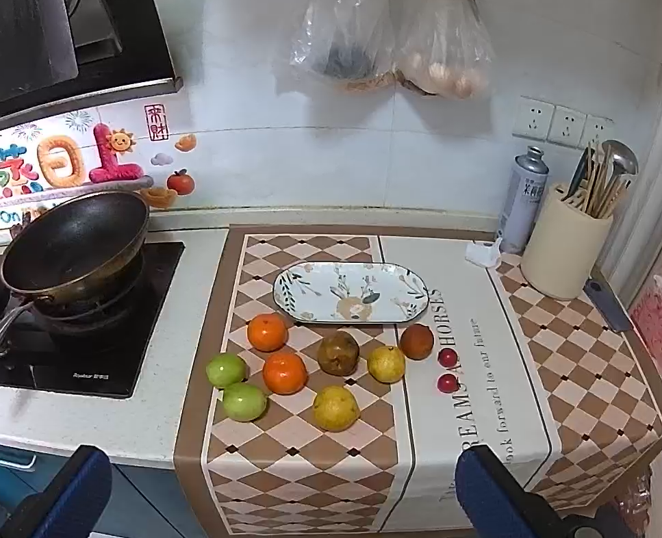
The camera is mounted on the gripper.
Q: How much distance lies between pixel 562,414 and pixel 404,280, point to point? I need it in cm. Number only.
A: 37.8
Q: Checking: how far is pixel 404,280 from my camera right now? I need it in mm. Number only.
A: 789
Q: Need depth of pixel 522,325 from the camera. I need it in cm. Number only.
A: 73.7
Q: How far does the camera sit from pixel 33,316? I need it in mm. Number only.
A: 688
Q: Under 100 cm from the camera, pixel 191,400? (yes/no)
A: yes
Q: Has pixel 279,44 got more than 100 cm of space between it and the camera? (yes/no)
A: no
